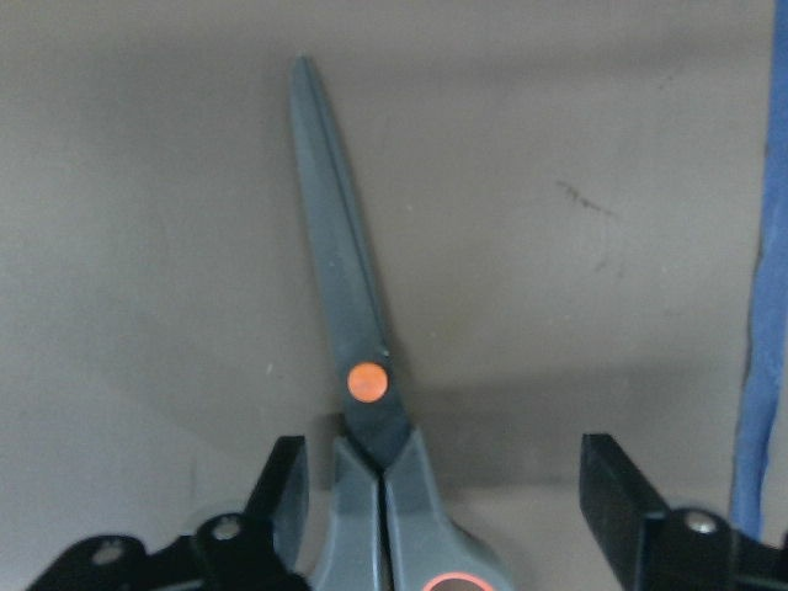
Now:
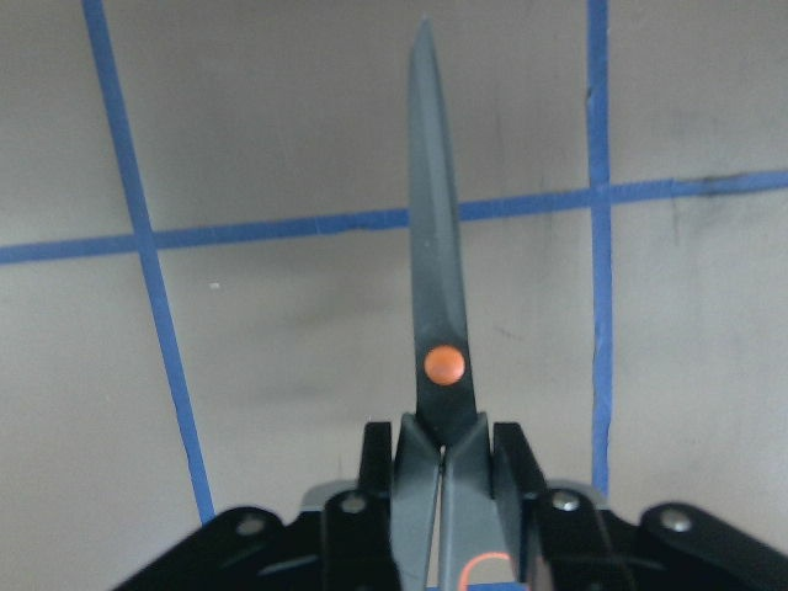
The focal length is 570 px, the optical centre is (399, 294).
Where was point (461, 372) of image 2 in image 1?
moved
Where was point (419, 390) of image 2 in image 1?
moved
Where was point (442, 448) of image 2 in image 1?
moved
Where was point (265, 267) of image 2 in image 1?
out of view
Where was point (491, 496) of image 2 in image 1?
moved
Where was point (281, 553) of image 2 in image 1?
on the gripper
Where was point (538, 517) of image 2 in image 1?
on the gripper
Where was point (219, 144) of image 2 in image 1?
out of view
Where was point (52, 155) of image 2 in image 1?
out of view
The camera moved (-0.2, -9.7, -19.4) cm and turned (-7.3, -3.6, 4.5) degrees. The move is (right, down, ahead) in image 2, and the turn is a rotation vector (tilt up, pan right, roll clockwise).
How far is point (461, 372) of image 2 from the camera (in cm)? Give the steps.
In image 1: it moved, so can't triangulate
Depth by eye ~ 14.8 cm
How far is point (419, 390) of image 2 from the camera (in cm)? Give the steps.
In image 1: it moved, so can't triangulate
Depth by eye ~ 15.0 cm
